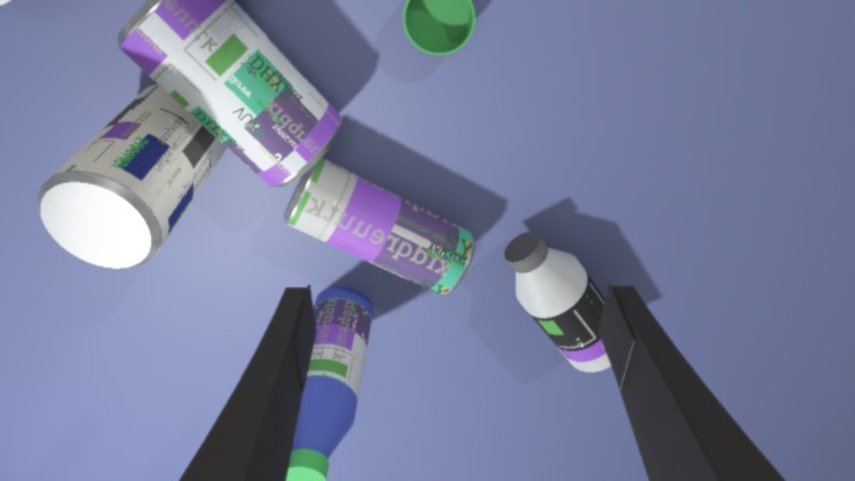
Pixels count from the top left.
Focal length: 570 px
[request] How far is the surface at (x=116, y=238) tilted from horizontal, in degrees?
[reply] around 0 degrees
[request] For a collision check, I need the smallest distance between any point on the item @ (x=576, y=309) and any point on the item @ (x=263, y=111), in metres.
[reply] around 0.153 m
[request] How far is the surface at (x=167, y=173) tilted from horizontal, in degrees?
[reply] around 90 degrees
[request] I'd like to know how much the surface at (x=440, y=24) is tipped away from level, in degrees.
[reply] around 0 degrees
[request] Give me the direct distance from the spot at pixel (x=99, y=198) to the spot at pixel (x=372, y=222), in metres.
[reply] around 0.163 m
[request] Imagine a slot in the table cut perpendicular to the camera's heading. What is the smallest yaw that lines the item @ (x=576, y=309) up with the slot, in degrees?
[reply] around 54 degrees
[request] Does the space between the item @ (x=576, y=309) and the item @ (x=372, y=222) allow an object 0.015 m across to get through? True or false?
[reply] true
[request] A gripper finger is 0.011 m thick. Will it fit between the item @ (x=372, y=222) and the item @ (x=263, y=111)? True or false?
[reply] false
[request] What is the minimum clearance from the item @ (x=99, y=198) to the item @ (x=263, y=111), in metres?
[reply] around 0.009 m
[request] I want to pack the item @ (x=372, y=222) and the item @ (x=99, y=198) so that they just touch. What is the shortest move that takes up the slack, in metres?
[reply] around 0.056 m
